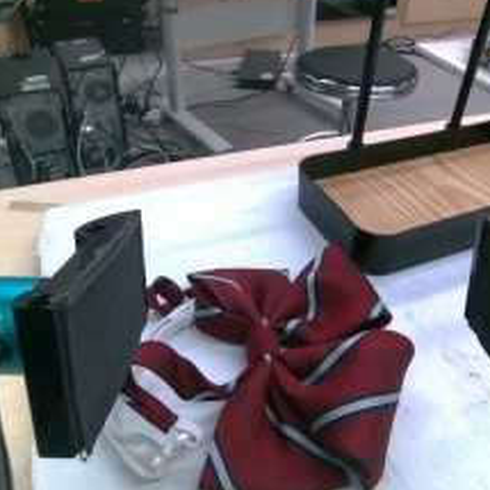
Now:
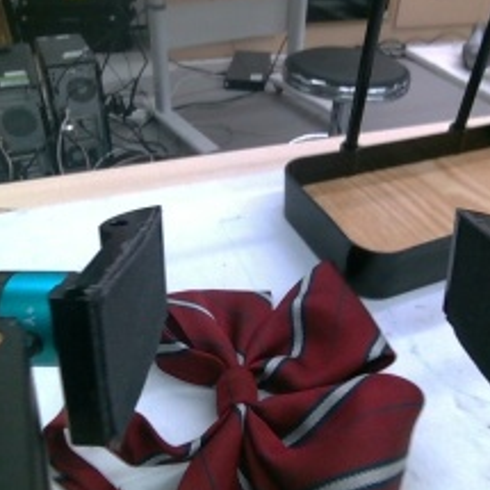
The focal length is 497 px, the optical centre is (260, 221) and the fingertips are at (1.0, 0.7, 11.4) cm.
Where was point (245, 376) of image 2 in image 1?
[269, 334]
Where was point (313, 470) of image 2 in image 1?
[325, 400]
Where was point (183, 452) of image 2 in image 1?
[223, 390]
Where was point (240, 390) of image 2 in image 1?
[266, 344]
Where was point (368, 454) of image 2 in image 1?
[367, 387]
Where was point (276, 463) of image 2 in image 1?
[296, 396]
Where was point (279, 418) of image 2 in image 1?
[297, 365]
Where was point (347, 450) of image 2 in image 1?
[351, 384]
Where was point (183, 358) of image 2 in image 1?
[219, 321]
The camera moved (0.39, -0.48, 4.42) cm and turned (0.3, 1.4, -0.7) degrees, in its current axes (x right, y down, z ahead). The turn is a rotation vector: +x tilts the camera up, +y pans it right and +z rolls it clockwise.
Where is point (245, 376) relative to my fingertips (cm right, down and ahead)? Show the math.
In image 1: (269, 334)
Lens distortion: small
Without the rotation = (269, 334) rotated by (-0.3, -1.4, 0.7) degrees = (255, 337)
Shift in y = 337 - 376 = -39 px
Pixels from centre = 337 - 221 = 116 px
Depth = (focal length * move down - pixels from centre * move ahead) / shift = (497 * (-0.48) - 116 * 4.42) / (-39) = (-238.56 - 512.72) / (-39) = -751.28 / (-39) = 19.3 cm
Right of the camera = (x - centre x) * depth / focal length = (245 - 260) * 19.3 / 497 = -0.6 cm
Down from the camera = (y - centre y) * depth / focal length = (376 - 221) * 19.3 / 497 = 6.0 cm
From the fingertips = (right, down, depth) - fingertips = (-0.6, 6.0, 19.3) - (1.0, 0.7, 11.4) = (-1.6, 5.3, 7.9) cm
If I closed now, would that point be between the fingertips? no
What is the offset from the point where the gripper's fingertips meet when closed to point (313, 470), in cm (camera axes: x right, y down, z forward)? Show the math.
In image 1: (325, 400)
Lens distortion: small
Without the rotation = (325, 400) rotated by (-0.3, -1.4, 0.7) degrees = (311, 403)
Shift in y = 403 - 470 = -67 px
Pixels from centre = 403 - 221 = 182 px
Depth = (focal length * move down - pixels from centre * move ahead) / shift = (497 * (-0.48) - 182 * 4.42) / (-67) = (-238.56 - 804.44) / (-67) = -1043 / (-67) = 15.6 cm
Right of the camera = (x - centre x) * depth / focal length = (313 - 260) * 15.6 / 497 = 1.7 cm
Down from the camera = (y - centre y) * depth / focal length = (470 - 221) * 15.6 / 497 = 7.8 cm
From the fingertips = (right, down, depth) - fingertips = (1.7, 7.8, 15.6) - (1.0, 0.7, 11.4) = (0.7, 7.1, 4.2) cm
If I closed now, would that point be between the fingertips? no
